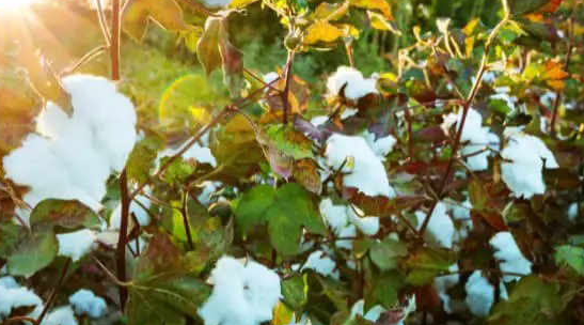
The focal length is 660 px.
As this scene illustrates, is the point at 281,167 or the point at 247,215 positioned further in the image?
the point at 247,215

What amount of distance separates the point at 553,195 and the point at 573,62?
61 centimetres

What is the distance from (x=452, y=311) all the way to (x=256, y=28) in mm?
5537

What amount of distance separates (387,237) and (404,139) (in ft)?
1.41

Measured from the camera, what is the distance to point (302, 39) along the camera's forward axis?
88cm

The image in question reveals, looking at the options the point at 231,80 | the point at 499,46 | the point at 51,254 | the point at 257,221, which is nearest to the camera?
the point at 51,254

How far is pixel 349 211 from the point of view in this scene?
3.49 feet

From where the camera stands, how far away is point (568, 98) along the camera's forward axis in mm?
2386

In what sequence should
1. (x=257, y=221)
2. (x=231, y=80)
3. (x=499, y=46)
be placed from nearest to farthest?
1. (x=231, y=80)
2. (x=257, y=221)
3. (x=499, y=46)

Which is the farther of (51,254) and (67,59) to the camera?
(67,59)

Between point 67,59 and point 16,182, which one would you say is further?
point 67,59

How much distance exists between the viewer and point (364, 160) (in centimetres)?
93

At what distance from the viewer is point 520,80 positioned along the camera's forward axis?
47.2 inches

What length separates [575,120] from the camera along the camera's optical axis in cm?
178

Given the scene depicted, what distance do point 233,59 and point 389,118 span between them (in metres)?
0.41

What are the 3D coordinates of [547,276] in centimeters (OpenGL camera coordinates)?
(46, -21, -119)

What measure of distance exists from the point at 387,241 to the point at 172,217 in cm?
35

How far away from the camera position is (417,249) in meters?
1.15

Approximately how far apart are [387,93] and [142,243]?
23.7 inches

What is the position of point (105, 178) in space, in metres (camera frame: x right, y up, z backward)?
(-0.17, -0.01, -0.60)

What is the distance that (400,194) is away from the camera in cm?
104

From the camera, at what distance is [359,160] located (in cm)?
93

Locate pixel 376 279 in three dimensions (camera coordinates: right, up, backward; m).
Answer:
(0.14, -0.19, -1.09)
